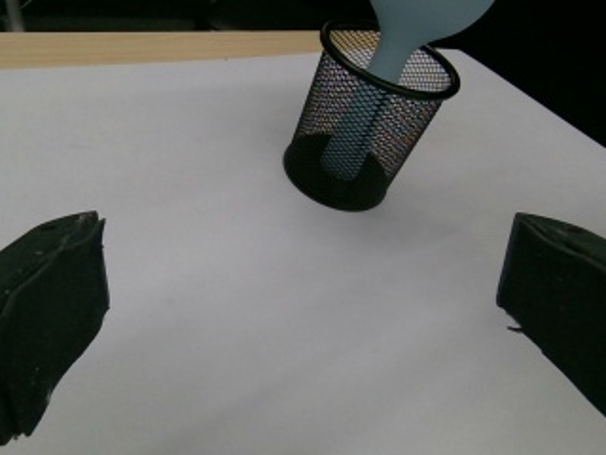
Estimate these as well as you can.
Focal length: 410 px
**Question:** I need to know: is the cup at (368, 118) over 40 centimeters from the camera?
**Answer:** nope

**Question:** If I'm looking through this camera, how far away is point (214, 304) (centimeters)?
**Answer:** about 22 centimeters

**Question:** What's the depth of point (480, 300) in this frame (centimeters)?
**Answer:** about 28 centimeters

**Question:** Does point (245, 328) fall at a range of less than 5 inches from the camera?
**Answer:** nope

